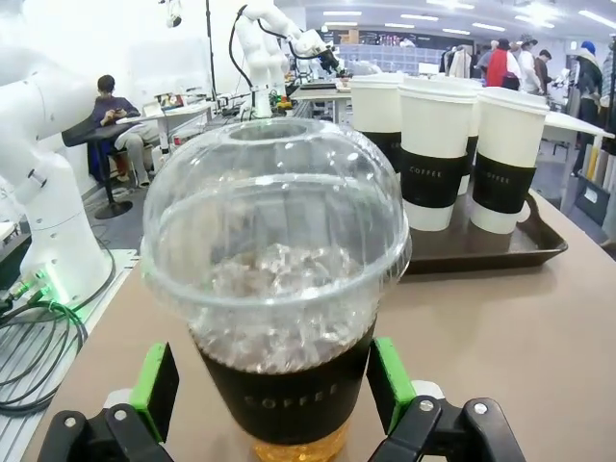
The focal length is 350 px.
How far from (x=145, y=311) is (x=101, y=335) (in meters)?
0.050

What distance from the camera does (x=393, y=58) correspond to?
17.446ft

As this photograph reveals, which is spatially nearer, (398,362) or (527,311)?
(398,362)

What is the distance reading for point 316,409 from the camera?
121mm

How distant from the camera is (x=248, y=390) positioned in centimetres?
11.1

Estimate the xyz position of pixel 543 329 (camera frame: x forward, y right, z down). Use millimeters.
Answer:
(250, 205, 79)

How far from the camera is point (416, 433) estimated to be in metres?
0.076

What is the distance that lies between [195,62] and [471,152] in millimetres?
2138

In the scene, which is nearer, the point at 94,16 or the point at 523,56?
the point at 94,16

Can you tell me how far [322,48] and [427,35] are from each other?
4.215 meters

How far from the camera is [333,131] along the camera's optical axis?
0.105m

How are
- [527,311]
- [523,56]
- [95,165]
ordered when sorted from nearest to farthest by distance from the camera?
[527,311] < [95,165] < [523,56]

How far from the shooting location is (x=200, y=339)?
107 mm

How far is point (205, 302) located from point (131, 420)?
0.135 ft

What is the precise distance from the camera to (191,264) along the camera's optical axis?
9.1cm

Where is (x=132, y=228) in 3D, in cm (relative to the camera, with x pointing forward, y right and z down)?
(244.6, -135.1, -8.6)

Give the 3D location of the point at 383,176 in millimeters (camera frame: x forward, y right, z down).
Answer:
(105, 23, -20)

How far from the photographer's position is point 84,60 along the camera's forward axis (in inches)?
78.73

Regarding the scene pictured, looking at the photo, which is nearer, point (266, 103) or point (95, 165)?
point (266, 103)

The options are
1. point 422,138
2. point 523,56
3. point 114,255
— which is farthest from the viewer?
point 523,56

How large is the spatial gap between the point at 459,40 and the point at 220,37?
473.2 cm

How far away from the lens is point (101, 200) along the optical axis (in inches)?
119.76

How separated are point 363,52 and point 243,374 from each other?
6.209 m
